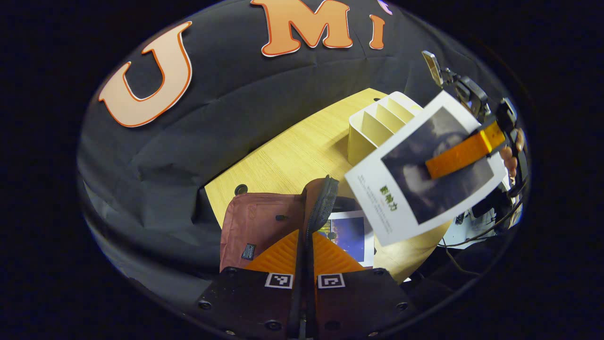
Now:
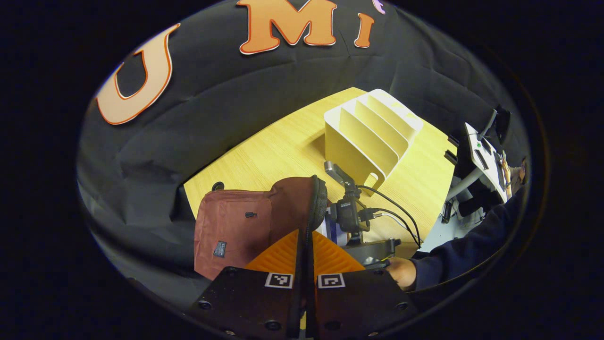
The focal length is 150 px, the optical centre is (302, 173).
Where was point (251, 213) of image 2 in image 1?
[281, 216]
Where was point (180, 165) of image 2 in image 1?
[201, 167]
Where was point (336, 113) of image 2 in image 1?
[359, 116]
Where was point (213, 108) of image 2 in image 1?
[236, 111]
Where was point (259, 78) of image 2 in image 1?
[281, 81]
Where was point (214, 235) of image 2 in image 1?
[242, 238]
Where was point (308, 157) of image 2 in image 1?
[331, 160]
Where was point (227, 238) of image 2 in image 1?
[256, 241]
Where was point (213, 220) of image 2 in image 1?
[241, 223]
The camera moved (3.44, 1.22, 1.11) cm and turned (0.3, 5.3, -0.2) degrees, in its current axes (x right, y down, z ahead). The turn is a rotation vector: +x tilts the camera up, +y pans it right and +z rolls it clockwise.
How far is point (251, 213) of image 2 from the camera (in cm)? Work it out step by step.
Same point in image 1: (281, 216)
Lens distortion: too large to triangulate
Depth by eye: about 36.5 cm
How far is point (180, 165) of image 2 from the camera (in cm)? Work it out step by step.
Same point in image 1: (201, 167)
Lens distortion: too large to triangulate
Depth by eye: about 42.3 cm
